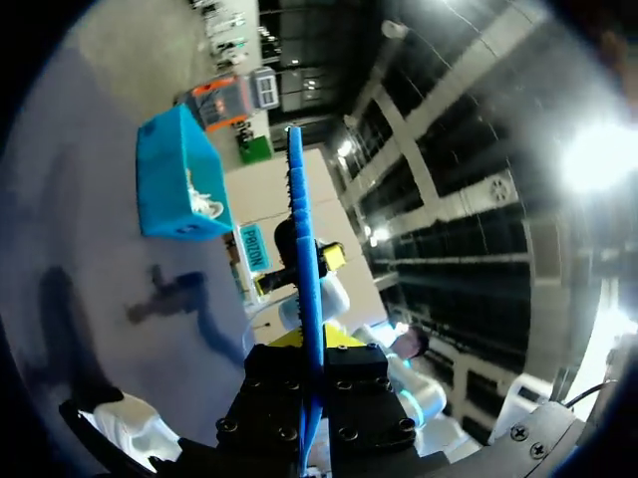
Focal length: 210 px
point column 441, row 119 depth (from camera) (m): 4.05
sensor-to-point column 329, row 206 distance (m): 2.55
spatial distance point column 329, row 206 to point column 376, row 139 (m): 5.35
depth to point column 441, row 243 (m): 5.45
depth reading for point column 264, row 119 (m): 6.75
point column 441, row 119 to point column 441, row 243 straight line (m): 3.51
